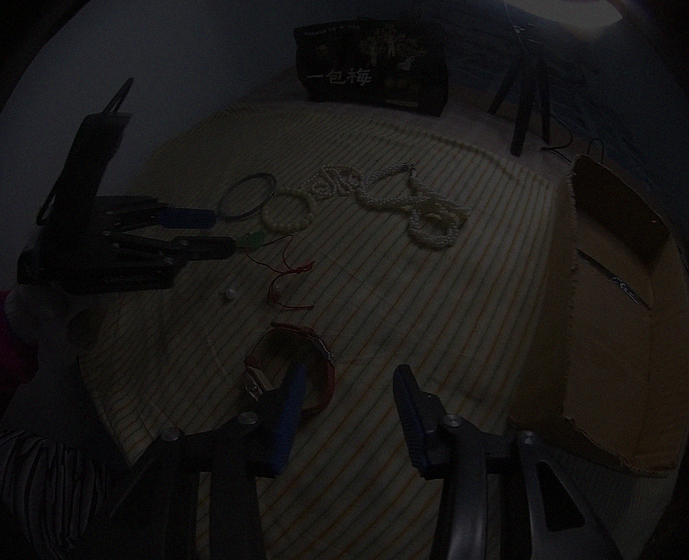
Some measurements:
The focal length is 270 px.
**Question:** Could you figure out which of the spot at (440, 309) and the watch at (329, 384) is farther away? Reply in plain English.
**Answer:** It would be the spot at (440, 309).

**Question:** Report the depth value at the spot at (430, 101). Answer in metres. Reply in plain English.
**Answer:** It's 0.288 m away.

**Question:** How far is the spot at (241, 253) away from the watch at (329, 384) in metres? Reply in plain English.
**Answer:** About 0.142 m, straight-line.

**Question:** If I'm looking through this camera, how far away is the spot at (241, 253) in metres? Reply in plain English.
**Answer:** I'd estimate 0.223 m.

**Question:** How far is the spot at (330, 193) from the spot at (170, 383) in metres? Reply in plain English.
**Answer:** 0.224 m or so.

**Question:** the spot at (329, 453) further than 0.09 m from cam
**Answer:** yes

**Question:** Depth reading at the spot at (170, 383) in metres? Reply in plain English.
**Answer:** Its depth is about 0.177 m.

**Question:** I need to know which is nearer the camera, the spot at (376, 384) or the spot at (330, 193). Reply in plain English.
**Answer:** The closer one is the spot at (376, 384).

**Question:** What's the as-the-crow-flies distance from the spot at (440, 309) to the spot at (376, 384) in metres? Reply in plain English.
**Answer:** Approximately 0.068 m.

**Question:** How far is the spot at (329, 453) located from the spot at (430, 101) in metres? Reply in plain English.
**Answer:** They're about 0.427 m apart.

